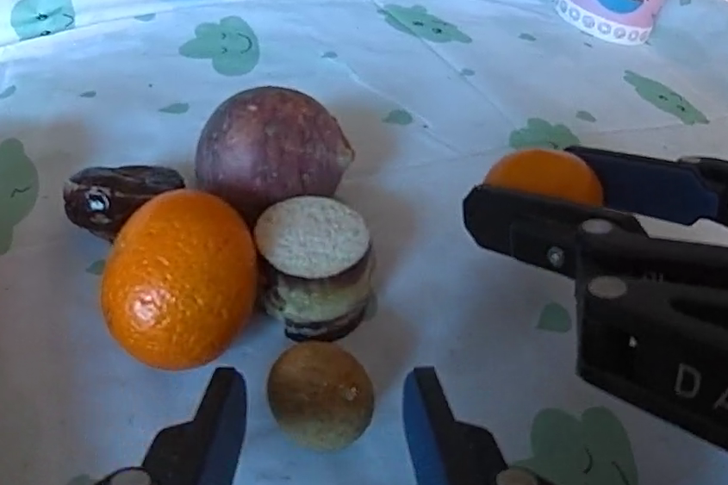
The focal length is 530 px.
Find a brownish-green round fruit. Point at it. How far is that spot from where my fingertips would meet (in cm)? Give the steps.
Where the fingertips would meet: at (322, 387), depth ≈ 13.1 cm
Brownish-green round fruit: at (320, 393), depth ≈ 10.9 cm
Forward = object depth - fingertip depth = 10.9 - 13.1 = -2.2 cm
Right of the fingertips ≈ 0.0 cm
Down from the fingertips ≈ -0.5 cm
Total distance = √(forward² + right² + down²) = √((-2.2)² + 0.0² + (-0.5)²) = 2.3 cm
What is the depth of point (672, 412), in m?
0.067
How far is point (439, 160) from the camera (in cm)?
21.2
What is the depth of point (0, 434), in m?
0.121
